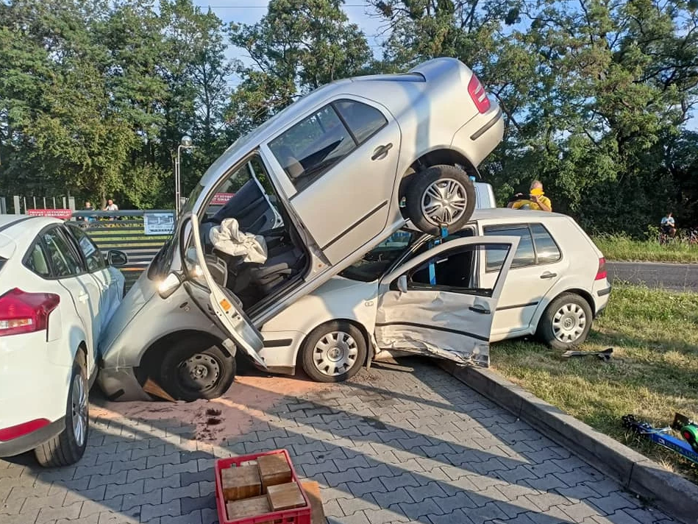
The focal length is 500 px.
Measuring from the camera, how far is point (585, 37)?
2127cm

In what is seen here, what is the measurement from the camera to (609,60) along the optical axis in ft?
67.4

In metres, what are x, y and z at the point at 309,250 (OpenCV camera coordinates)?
(-0.36, -0.10, 4.55)

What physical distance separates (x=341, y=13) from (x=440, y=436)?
22959 mm

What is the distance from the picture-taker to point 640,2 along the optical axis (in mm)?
22710

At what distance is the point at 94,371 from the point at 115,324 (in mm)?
485

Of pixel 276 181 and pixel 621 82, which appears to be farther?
pixel 621 82

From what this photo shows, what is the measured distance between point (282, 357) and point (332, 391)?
582mm

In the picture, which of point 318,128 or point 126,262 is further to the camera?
point 126,262

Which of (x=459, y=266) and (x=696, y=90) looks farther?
(x=696, y=90)

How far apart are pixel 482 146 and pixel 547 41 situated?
19.6 metres

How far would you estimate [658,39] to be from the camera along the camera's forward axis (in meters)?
23.4

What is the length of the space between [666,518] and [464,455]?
123 centimetres

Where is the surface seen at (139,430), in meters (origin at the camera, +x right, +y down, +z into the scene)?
(-1.67, 1.35, 4.01)

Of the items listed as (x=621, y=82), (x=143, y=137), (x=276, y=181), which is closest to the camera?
(x=276, y=181)

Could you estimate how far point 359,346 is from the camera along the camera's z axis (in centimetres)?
496

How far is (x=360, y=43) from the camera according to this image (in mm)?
23186

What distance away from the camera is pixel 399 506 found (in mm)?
3011

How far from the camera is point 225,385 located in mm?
4612

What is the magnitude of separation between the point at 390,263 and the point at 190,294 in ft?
7.17

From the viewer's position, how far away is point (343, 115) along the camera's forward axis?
447cm

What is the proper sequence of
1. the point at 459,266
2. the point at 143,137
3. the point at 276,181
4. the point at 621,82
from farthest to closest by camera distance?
1. the point at 143,137
2. the point at 621,82
3. the point at 459,266
4. the point at 276,181

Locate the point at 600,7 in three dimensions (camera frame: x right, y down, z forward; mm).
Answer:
(10810, -10921, 21602)
